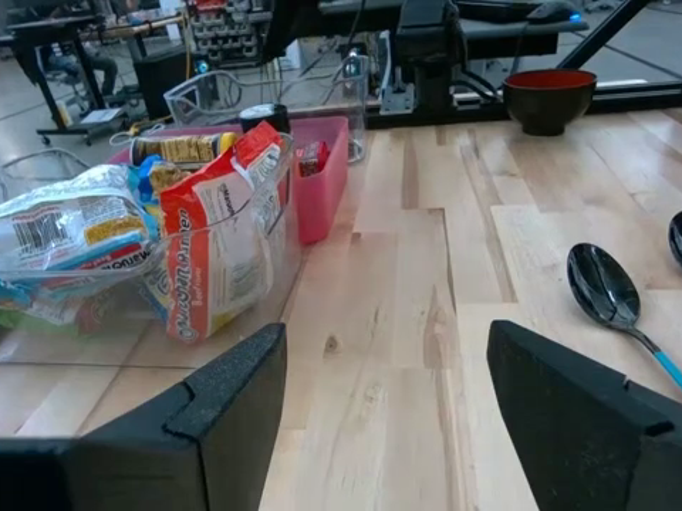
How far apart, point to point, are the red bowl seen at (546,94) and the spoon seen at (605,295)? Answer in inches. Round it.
Roughly 14in
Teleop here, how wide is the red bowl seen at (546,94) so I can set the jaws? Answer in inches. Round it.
Roughly 4in
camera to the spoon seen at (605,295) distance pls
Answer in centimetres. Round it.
Roughly 29cm
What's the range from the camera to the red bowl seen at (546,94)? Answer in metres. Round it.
Roughly 0.56m
